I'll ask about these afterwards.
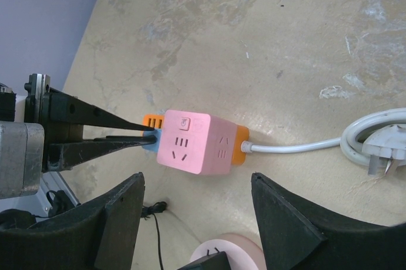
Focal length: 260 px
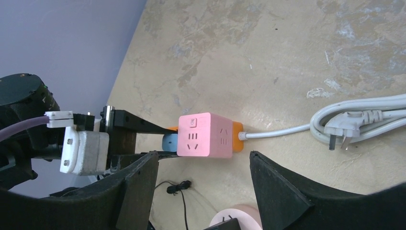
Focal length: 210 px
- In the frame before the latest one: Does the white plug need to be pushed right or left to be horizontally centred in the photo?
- left
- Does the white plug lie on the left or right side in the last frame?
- right
